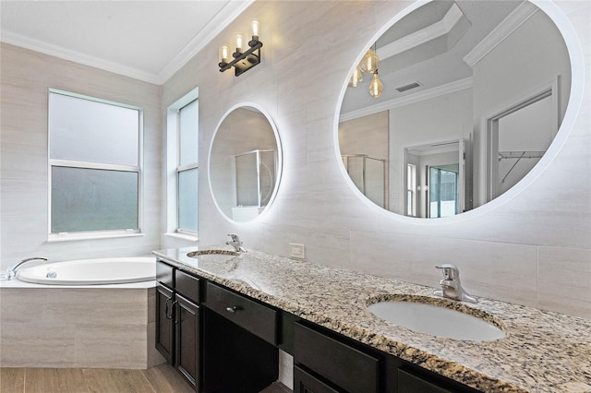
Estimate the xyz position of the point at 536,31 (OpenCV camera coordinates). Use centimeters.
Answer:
(80, -55, 104)

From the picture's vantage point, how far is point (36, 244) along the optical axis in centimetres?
304

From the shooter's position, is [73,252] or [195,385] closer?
[195,385]

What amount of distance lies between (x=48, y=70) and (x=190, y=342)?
10.0 ft

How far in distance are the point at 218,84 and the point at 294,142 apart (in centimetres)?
121

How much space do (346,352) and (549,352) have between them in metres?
0.49

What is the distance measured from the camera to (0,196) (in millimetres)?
2857

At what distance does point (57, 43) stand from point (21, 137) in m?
0.97

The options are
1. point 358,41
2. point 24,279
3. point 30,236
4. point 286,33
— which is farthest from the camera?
point 30,236

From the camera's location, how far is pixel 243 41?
2.45 m

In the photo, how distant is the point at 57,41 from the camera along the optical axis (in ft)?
9.84

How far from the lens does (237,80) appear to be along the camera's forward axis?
2.50m

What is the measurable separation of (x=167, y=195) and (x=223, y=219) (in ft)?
4.45

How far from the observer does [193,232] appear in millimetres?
3406

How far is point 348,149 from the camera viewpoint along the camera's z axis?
5.35 ft

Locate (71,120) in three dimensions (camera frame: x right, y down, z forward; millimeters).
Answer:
(-2371, -807, 3336)

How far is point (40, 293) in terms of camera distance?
2316 mm

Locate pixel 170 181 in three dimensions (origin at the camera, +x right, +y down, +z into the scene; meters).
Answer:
(-1.46, -0.18, 3.68)

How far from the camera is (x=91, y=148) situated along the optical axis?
3.46 m

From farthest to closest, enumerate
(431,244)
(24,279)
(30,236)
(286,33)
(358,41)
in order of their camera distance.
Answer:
(30,236) > (24,279) > (286,33) > (358,41) > (431,244)

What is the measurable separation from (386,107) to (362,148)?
219 mm

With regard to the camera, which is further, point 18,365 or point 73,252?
point 73,252
